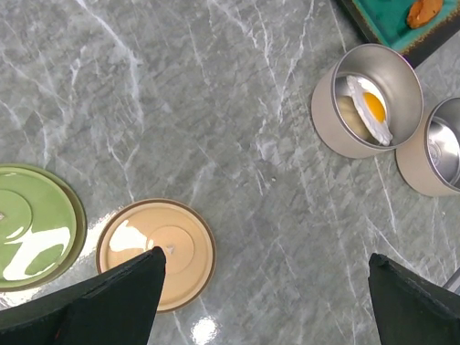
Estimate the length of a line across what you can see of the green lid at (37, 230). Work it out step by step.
Physical span ~ 10.6 cm
Endpoints: (37, 168), (37, 285)
Span in the image = 285 - 168 = 117 px
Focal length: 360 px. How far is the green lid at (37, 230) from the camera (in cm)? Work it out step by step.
Distance from the camera = focal length * physical span / span in the image = 360 * 10.6 / 117 = 32.6 cm
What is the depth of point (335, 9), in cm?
44.4
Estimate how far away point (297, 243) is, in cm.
41.2
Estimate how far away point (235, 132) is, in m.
0.394
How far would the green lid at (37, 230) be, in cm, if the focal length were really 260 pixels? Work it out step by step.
Distance from the camera = focal length * physical span / span in the image = 260 * 10.6 / 117 = 23.6 cm
